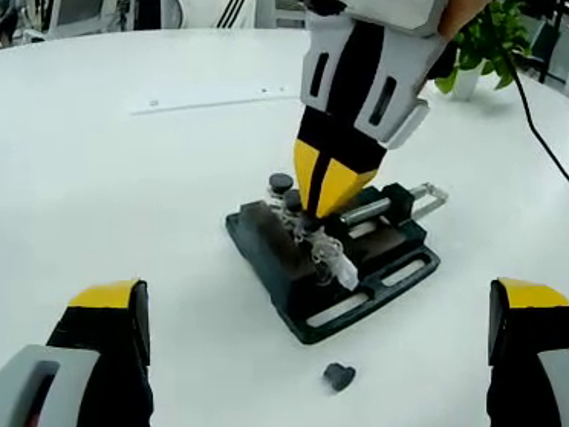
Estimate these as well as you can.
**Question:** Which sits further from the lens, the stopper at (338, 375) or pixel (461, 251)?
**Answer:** pixel (461, 251)

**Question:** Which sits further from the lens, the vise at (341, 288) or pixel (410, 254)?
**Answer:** pixel (410, 254)

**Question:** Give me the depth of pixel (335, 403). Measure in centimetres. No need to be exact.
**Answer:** 18

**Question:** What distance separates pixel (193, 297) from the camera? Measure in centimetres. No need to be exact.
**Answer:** 23

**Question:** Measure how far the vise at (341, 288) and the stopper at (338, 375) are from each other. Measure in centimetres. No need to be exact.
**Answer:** 7

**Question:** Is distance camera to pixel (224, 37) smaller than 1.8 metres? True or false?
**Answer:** true

